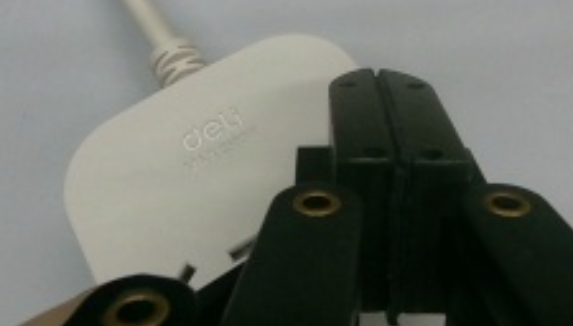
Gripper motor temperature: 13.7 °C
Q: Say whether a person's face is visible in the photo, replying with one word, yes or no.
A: No
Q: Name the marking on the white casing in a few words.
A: An embossed "deli" logo
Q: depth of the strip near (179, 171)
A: 11.9cm
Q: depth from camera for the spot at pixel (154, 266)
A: 11.2cm
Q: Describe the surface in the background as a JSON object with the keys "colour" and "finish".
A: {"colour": "pale grey", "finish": "plain and smooth"}
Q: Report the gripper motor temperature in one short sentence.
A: The gripper motor temperature is 13.7 °C.
